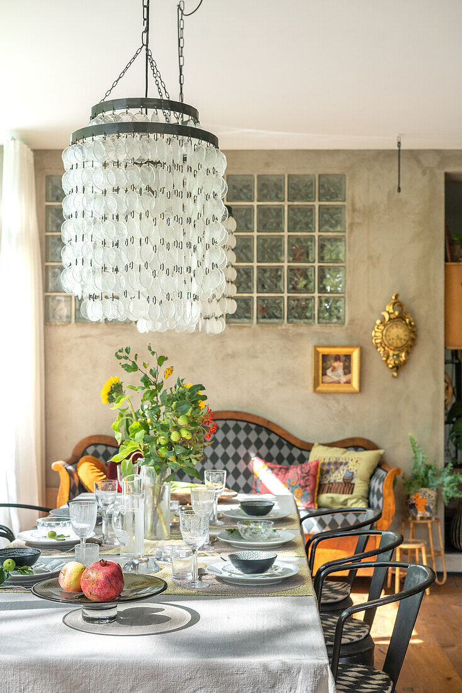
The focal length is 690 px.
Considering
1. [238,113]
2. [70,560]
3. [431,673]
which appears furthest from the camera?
[238,113]

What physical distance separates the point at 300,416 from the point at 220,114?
7.18ft

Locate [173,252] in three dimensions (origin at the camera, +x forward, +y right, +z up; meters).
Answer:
(2.46, -0.21, 0.34)

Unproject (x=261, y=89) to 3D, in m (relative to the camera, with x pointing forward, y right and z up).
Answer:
(4.02, 0.18, 1.50)

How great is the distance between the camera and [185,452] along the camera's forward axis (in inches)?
89.8

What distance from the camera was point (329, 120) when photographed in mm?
4508

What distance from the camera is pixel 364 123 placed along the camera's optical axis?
14.9 ft

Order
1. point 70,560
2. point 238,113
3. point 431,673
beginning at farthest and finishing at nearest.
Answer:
1. point 238,113
2. point 431,673
3. point 70,560

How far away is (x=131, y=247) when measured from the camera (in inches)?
91.5

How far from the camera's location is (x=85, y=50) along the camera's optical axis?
3.52 metres

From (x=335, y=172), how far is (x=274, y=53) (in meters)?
1.69

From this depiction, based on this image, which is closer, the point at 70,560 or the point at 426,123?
the point at 70,560

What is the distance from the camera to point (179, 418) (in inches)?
89.1

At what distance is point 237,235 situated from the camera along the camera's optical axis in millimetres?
5152

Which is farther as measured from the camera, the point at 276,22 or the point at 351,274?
the point at 351,274

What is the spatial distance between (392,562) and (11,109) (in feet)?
12.1

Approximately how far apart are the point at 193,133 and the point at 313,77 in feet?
6.19

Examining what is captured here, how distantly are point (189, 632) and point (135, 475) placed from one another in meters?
0.73

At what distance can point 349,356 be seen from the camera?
5066mm

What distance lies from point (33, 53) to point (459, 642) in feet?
12.4

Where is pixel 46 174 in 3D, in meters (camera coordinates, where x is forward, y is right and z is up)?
(5.21, -1.40, 1.31)

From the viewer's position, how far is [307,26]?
128 inches
